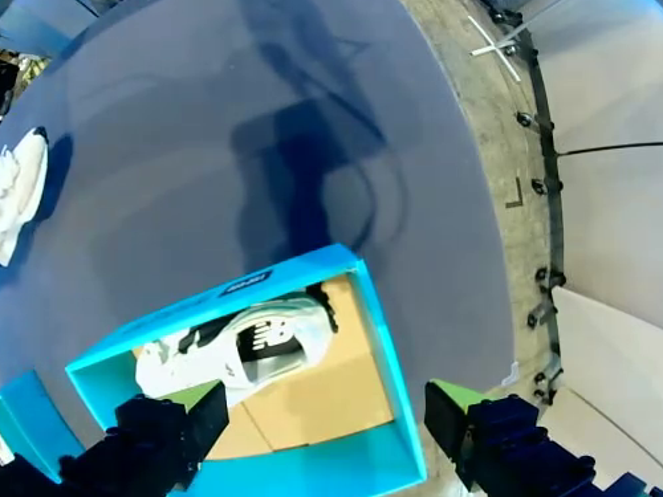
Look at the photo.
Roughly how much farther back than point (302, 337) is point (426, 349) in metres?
0.143 metres
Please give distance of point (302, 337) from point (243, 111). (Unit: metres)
0.288 metres
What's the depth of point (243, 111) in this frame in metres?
0.325 metres
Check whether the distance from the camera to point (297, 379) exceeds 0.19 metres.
yep
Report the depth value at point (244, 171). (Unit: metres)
0.333 metres
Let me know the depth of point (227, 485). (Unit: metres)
0.303 metres
